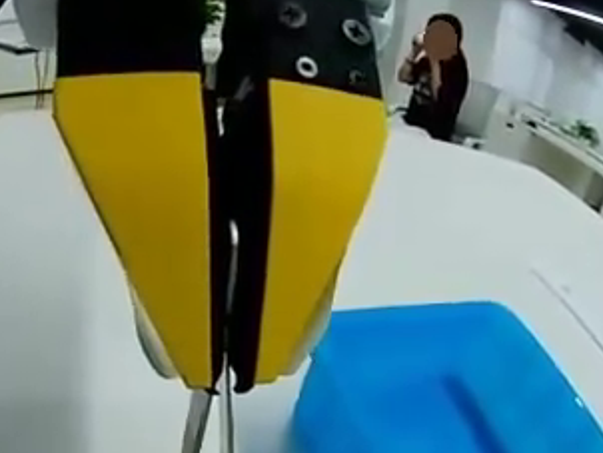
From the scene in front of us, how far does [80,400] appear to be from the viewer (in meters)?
0.15

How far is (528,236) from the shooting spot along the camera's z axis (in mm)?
480

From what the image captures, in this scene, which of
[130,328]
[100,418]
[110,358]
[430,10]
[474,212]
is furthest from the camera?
[430,10]

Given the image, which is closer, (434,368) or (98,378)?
(98,378)

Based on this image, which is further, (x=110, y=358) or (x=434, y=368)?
(x=434, y=368)

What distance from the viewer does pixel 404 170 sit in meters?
0.56

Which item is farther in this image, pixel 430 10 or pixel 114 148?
pixel 430 10

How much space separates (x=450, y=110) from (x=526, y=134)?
34.22 inches

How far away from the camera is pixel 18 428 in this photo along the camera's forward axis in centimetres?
12.7

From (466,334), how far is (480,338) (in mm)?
10

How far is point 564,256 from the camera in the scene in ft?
1.54

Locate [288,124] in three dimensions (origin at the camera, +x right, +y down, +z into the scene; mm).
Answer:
(-1, -15, 60)

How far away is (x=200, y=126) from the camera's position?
55mm

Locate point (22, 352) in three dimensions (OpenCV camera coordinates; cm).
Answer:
(-13.1, 5.6, 16.2)

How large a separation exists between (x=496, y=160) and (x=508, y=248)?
0.51 m

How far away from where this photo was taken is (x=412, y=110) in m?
2.40

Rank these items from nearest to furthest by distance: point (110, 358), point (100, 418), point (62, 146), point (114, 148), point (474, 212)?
point (114, 148) < point (100, 418) < point (110, 358) < point (62, 146) < point (474, 212)

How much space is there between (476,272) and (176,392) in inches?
10.96

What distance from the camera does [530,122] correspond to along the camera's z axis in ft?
9.34

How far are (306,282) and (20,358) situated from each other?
170mm

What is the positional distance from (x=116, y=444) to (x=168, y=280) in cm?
12.5

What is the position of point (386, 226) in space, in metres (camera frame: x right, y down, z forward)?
(0.077, -0.002, 0.381)

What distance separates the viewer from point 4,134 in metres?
0.43
